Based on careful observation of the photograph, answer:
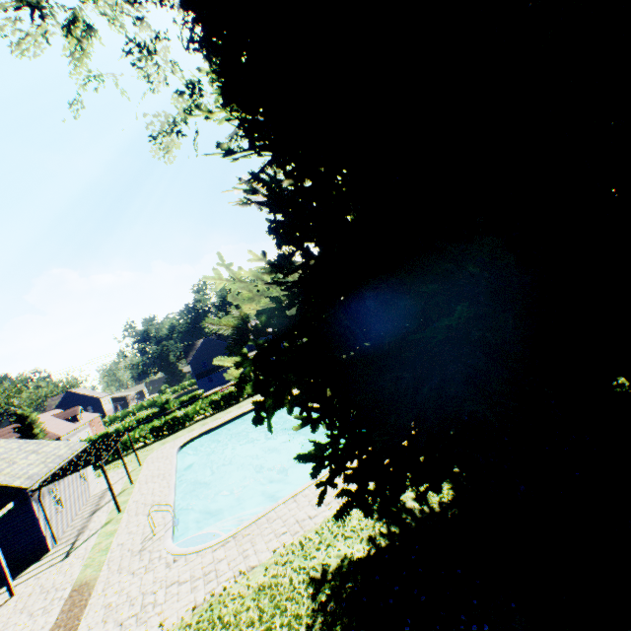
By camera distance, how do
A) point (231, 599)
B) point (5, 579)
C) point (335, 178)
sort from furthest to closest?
point (5, 579) > point (231, 599) > point (335, 178)

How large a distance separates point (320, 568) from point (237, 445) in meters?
24.2

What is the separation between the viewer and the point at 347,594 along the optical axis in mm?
7168

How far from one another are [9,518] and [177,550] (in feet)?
36.0

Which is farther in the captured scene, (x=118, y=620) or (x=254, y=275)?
(x=118, y=620)

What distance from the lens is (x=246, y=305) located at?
8695mm

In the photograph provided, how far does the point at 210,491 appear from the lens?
22.3m

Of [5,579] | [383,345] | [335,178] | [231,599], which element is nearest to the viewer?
[383,345]

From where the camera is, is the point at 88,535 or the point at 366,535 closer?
the point at 366,535

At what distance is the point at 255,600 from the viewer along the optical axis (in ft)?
26.2

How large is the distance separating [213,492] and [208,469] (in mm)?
6613

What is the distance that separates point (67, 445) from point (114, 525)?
11.0 meters

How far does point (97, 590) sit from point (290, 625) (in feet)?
28.7

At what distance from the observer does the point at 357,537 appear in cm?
873

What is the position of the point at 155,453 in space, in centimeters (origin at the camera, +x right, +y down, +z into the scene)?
(-1446, 1242, 2848)

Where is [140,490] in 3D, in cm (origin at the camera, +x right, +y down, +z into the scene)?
(-1102, 1102, 1986)

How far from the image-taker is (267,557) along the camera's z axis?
9.38 meters

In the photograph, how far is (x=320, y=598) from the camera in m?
7.30

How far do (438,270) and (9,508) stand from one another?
21.1 metres

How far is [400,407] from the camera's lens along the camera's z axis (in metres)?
4.12

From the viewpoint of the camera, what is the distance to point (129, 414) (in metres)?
74.3

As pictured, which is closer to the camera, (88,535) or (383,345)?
(383,345)

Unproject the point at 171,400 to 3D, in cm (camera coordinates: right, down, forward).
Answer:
(-2372, 1401, 5181)
